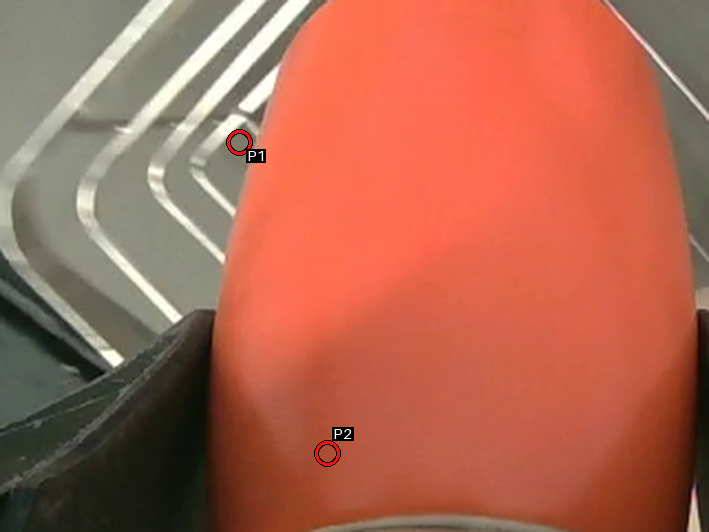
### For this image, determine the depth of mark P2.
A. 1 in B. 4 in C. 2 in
B.

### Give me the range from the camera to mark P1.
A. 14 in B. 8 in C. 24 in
A.

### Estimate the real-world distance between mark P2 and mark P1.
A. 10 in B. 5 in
A.

